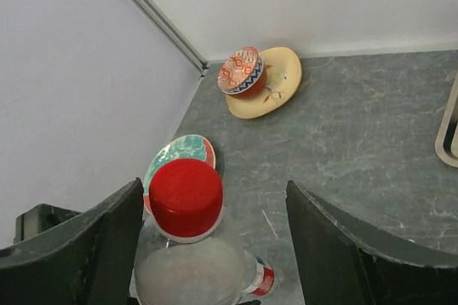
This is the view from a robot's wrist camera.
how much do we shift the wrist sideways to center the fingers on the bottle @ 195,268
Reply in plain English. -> Close to 1.0 cm to the left.
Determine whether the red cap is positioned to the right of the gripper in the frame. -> no
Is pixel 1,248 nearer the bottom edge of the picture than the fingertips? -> Yes.
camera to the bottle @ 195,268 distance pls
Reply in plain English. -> It's about 16.5 cm away.
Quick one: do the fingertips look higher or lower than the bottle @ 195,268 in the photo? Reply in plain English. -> In the photo, the fingertips appear higher than the bottle @ 195,268.
